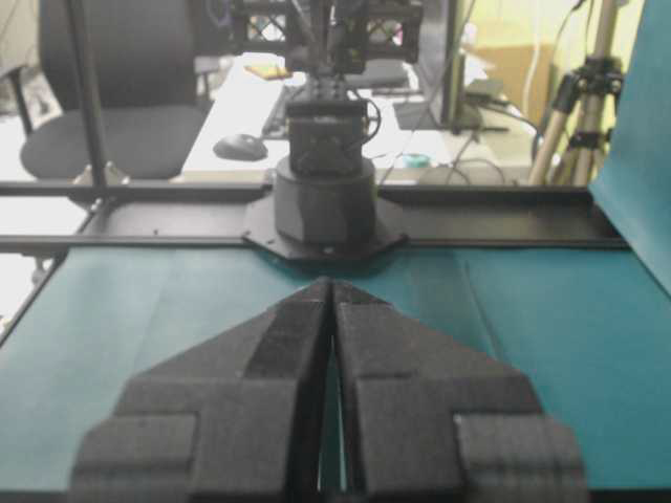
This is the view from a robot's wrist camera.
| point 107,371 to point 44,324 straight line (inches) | 4 |
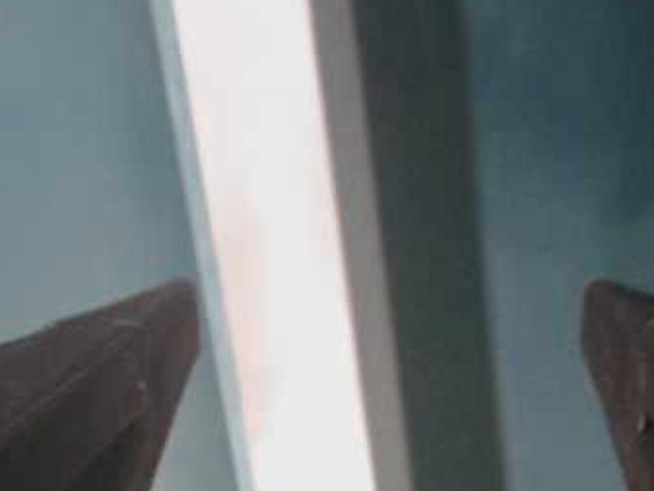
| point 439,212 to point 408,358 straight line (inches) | 1 |
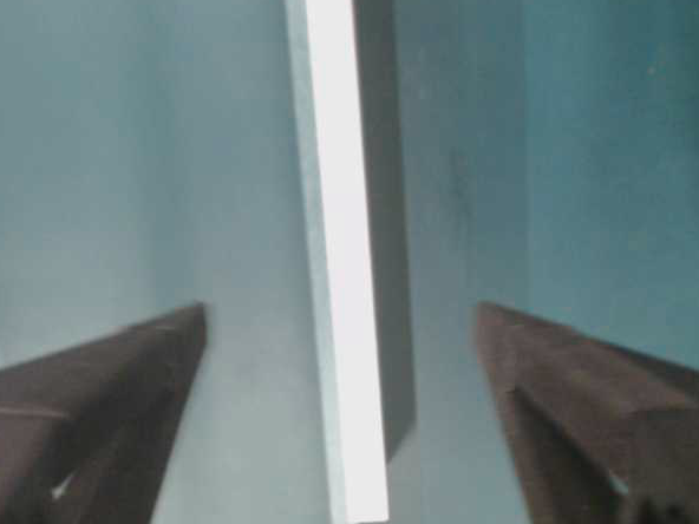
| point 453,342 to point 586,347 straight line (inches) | 8 |
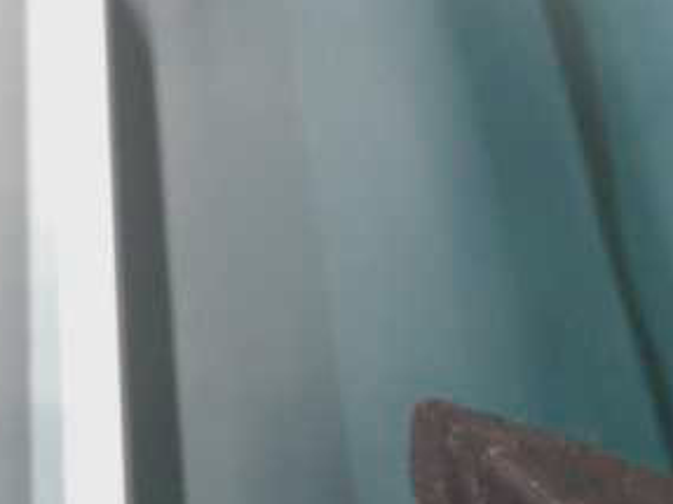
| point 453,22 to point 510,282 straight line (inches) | 5 |
